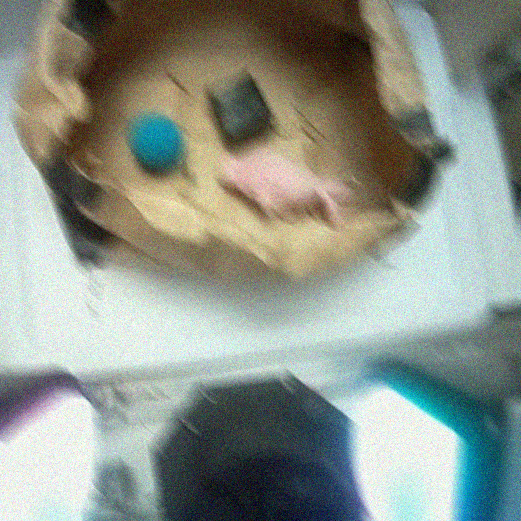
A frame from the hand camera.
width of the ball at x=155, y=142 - 0.04 m
